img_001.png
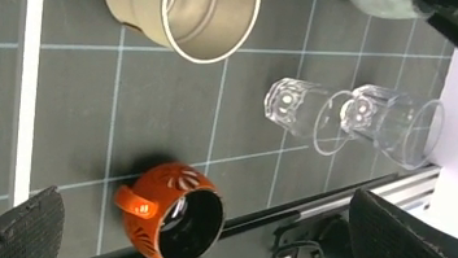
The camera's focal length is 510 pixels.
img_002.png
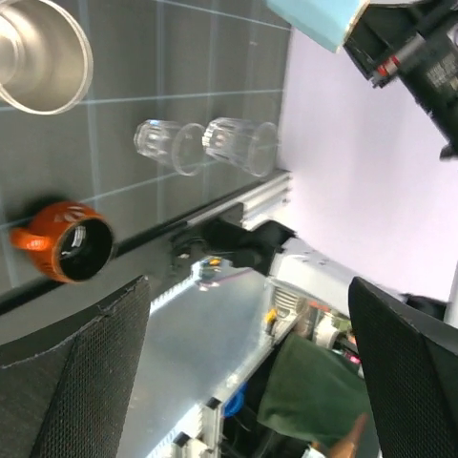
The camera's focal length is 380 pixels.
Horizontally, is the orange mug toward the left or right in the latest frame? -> Left.
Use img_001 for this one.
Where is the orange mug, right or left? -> Left.
